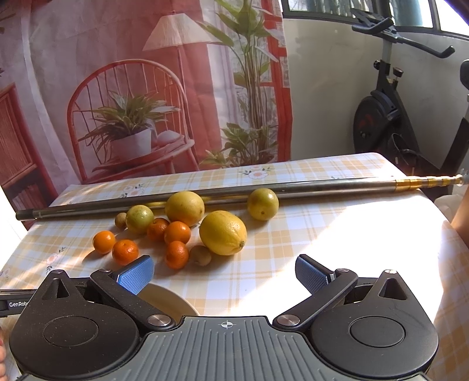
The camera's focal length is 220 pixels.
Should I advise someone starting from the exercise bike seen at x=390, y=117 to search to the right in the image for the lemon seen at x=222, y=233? no
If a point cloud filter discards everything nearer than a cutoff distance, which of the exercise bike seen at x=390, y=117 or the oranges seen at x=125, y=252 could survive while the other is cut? the exercise bike
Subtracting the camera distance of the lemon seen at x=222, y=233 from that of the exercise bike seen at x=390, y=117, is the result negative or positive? positive
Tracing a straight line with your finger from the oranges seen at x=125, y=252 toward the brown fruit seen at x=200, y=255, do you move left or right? right
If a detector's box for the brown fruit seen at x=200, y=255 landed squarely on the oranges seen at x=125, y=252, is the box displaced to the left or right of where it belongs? left
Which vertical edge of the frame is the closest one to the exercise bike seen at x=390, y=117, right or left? right
